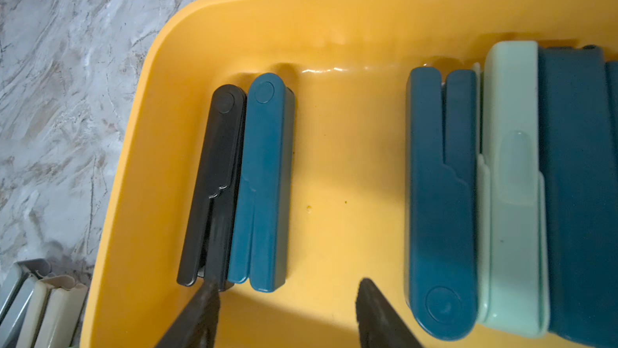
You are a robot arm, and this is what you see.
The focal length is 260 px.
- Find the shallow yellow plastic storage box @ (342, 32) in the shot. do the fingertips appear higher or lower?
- The fingertips are lower in the shot.
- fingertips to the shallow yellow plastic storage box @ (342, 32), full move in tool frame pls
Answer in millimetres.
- In the end effector's own frame, reaching the shallow yellow plastic storage box @ (342, 32) takes a move of 35 millimetres to the right, 70 millimetres up and 130 millimetres forward.
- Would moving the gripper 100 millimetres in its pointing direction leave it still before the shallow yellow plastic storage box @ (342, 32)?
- yes
